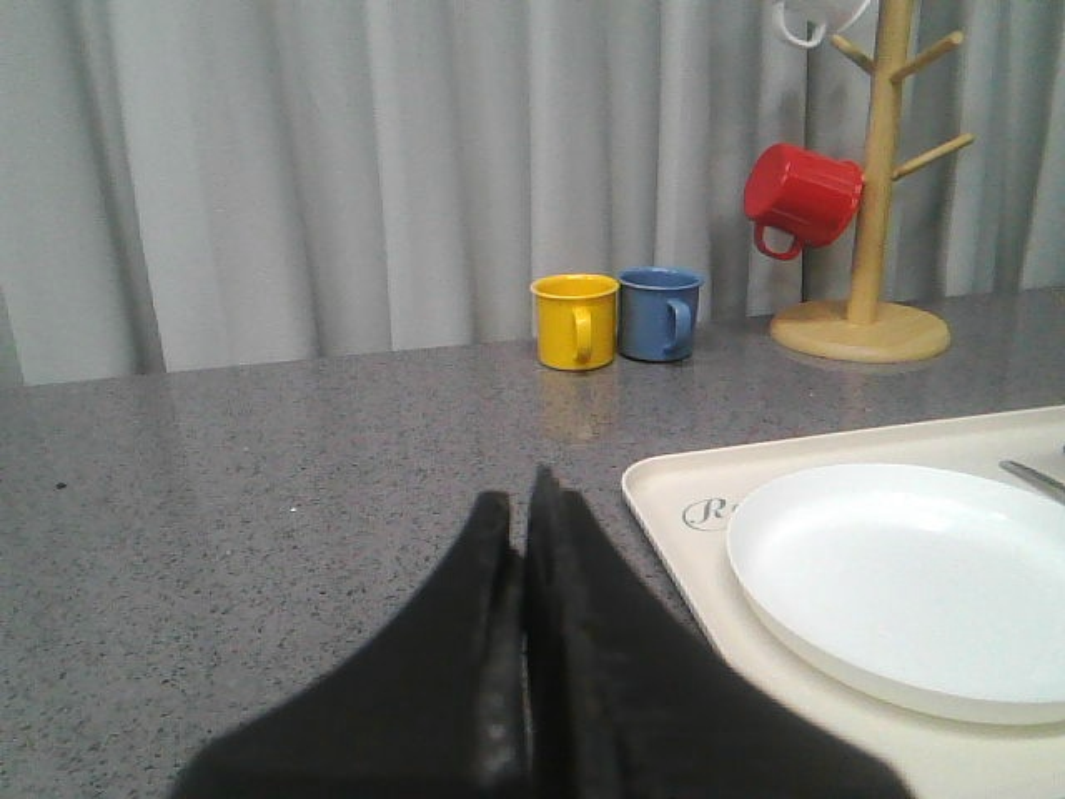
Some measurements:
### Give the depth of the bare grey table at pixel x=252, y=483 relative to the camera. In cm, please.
Roughly 52.7 centimeters.

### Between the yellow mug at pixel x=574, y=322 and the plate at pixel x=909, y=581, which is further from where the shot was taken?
The yellow mug is the farther one.

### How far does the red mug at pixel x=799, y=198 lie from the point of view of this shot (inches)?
26.0 inches from the camera.

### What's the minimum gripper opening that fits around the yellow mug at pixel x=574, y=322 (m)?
Around 0.068 meters across.

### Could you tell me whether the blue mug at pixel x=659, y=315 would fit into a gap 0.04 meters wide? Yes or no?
No

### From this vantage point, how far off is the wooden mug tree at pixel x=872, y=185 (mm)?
693 millimeters, roughly.

